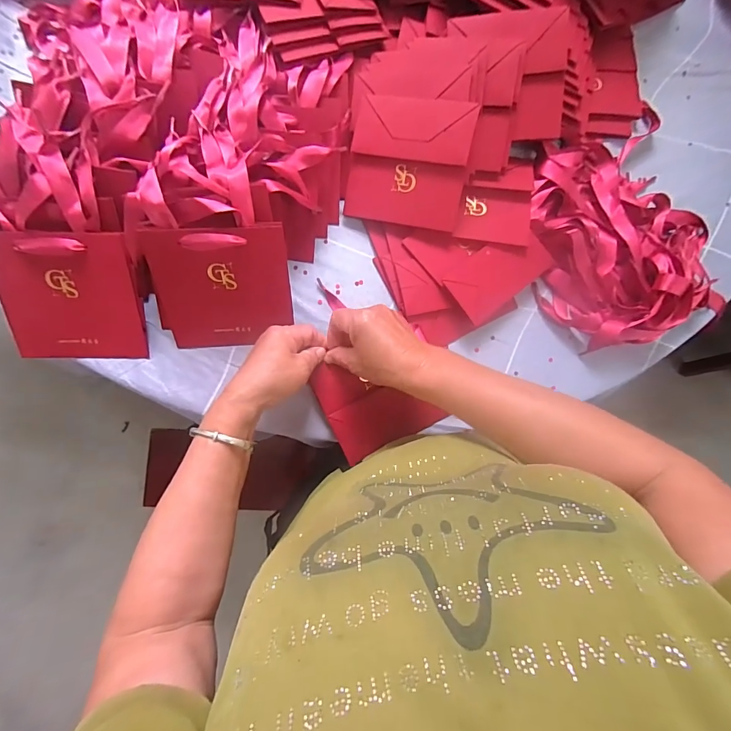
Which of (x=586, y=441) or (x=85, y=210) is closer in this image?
(x=586, y=441)

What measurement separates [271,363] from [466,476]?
0.205 meters

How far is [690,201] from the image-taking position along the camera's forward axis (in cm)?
55.5

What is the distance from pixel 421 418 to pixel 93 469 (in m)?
1.462

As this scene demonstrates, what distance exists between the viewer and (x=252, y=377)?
13.97 inches

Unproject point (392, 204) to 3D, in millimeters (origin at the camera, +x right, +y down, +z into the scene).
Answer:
(33, -200, 474)

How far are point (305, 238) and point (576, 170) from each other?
383 millimetres

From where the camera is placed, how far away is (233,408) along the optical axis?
1.115 feet

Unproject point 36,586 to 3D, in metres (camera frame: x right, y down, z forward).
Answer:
(-1.107, 0.744, 1.281)

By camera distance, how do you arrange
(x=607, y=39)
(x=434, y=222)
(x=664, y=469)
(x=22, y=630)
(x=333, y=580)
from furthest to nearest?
(x=22, y=630), (x=607, y=39), (x=434, y=222), (x=664, y=469), (x=333, y=580)

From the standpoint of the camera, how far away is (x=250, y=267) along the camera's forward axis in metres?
0.410

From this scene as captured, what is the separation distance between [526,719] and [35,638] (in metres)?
1.779

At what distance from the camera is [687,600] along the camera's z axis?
0.164 m

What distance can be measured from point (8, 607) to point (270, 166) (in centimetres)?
169.8

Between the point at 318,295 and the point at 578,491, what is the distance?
1.170ft

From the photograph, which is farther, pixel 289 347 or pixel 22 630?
pixel 22 630

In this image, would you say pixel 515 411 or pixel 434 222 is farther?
pixel 434 222

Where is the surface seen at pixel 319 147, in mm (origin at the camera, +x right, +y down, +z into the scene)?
(-52, -249, 434)

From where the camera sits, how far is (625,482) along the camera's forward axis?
0.901 ft

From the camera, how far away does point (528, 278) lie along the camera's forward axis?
1.597ft

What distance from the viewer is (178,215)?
37.6 centimetres

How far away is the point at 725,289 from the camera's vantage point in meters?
0.540

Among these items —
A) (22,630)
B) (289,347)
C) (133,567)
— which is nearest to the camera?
(133,567)
